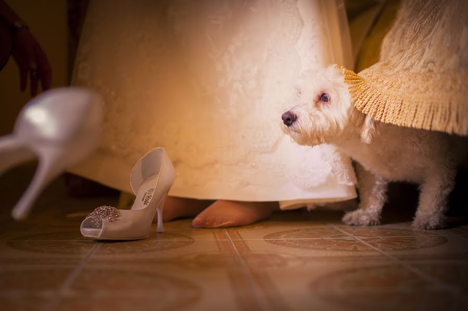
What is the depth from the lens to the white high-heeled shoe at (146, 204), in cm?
111.3
